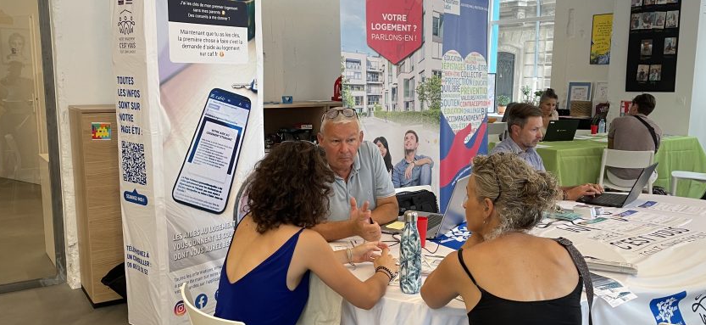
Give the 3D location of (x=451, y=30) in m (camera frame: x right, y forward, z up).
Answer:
(0.83, 5.13, 1.11)

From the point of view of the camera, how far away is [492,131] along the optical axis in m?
7.80

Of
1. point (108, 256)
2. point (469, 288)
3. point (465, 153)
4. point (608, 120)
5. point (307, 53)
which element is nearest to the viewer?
point (469, 288)

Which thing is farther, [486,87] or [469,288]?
[486,87]

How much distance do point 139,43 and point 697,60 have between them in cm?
736

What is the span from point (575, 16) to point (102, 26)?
26.4ft

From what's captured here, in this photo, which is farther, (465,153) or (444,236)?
(465,153)

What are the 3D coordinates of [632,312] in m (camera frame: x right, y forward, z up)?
(0.93, 2.03, -0.50)

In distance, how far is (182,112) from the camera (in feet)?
11.2

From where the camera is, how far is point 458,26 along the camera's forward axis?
17.1 feet

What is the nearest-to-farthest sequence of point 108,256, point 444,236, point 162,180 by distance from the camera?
point 444,236, point 162,180, point 108,256

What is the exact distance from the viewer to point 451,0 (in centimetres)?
509

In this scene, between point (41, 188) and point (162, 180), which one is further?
point (41, 188)

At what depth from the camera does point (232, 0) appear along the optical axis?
11.6 ft

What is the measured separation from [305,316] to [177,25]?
1955mm

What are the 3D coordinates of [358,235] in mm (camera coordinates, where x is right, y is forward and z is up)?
(22, 2561, -308)

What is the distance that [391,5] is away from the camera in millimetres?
4639

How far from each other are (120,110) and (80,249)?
1310mm

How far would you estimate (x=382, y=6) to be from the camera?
15.1ft

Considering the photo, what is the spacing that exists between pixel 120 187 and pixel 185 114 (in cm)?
62

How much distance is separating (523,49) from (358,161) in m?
10.5

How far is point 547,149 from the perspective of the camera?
19.6 ft

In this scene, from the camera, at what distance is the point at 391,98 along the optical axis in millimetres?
4780
